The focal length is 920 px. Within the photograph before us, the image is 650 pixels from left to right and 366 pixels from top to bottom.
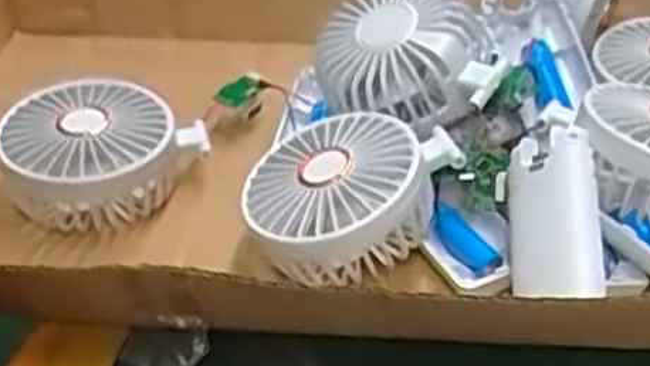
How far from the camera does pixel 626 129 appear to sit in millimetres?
415

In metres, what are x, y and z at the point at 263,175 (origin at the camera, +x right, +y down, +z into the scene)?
(-0.030, -0.003, 0.451)

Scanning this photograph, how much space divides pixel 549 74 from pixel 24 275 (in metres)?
0.28

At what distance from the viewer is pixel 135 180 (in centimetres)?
46.6

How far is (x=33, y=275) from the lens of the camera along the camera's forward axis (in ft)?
1.30

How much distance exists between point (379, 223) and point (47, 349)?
0.531ft

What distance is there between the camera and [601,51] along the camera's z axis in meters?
0.53

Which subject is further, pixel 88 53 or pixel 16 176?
pixel 88 53

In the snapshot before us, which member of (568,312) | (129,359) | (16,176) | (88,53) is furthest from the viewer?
(88,53)

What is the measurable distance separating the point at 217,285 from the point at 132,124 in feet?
0.47

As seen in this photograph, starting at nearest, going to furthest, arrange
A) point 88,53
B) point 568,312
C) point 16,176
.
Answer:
point 568,312, point 16,176, point 88,53

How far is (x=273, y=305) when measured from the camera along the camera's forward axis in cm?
38.6

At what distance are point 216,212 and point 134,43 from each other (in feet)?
0.60

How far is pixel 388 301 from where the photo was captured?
14.76 inches

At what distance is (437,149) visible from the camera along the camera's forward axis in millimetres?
452

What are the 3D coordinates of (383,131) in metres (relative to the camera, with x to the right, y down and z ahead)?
(0.029, -0.025, 0.455)

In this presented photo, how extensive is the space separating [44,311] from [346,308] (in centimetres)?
14.1

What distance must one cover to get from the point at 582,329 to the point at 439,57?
0.489 feet

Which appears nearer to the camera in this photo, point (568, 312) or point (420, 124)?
point (568, 312)

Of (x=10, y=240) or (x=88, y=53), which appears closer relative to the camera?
(x=10, y=240)

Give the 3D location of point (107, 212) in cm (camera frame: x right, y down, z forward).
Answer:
(-11.0, 1.5, 47.7)

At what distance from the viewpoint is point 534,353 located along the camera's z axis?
0.41m

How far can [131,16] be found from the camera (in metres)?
0.67
